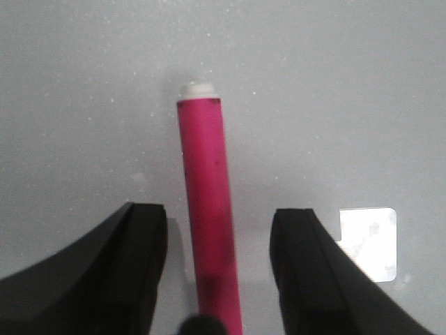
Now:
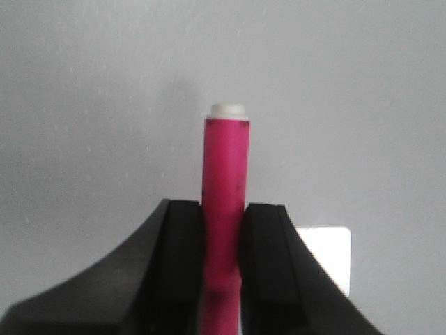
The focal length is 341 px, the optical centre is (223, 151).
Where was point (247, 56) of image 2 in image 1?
out of view
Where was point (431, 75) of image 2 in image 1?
out of view
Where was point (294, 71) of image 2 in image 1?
out of view
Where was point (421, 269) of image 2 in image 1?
out of view
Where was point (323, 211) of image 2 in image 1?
[393, 150]
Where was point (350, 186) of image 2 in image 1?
[424, 120]
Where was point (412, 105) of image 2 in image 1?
out of view
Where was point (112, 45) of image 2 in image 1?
out of view
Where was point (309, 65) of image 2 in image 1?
out of view
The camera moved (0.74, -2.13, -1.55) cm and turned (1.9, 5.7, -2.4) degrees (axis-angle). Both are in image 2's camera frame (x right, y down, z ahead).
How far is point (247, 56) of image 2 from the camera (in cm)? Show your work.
Same point in image 1: out of view, so can't triangulate
Depth ≈ 15.1 cm
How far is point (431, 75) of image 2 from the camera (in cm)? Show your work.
Same point in image 1: out of view, so can't triangulate
Depth ≈ 16.3 cm
